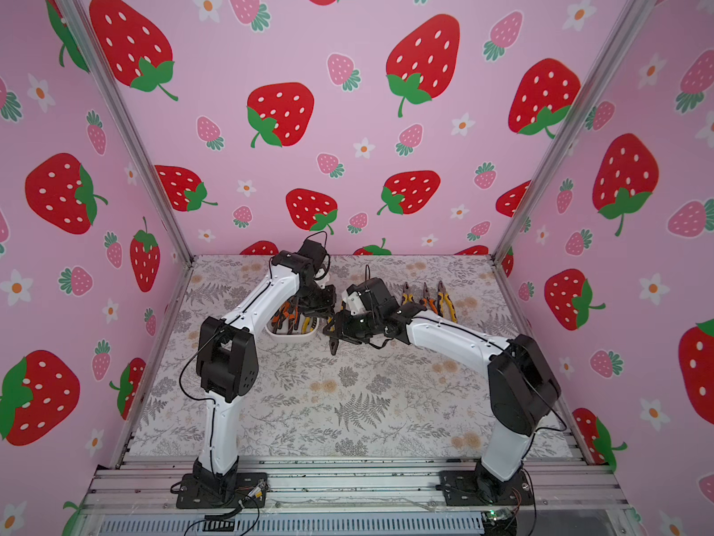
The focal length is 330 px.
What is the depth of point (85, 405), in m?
0.717
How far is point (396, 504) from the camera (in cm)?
74.4
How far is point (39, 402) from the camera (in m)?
0.627
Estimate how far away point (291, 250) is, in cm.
124.7
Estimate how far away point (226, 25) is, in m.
0.733
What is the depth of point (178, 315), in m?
1.086
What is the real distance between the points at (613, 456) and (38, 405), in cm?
125.7
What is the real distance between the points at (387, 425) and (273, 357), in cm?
37.3
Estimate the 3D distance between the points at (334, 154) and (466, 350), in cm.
69.2
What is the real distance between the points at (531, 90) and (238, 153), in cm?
80.0
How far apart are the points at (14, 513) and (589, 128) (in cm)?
150.7
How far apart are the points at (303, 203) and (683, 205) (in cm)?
90.1
